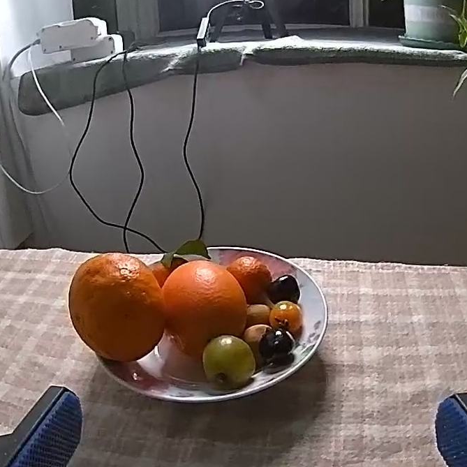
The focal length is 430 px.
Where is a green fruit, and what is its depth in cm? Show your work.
Pixel: (227, 360)
Edges: (224, 334), (234, 390)
Apparent size = √((234 − 224)² + (390 − 334)²) = 57 px
Real size ≈ 3.6 cm
Distance = focal length × real size / apparent size = 430 × 3.6 / 57 = 27.2 cm
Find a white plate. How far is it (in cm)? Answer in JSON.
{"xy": [308, 350], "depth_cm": 28.3}
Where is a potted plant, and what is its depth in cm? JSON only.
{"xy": [427, 5], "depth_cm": 54.4}
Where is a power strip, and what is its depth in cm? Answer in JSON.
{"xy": [75, 36], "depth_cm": 60.6}
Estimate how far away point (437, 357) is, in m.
0.310
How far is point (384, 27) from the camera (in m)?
1.140
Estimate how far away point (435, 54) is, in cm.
54.0
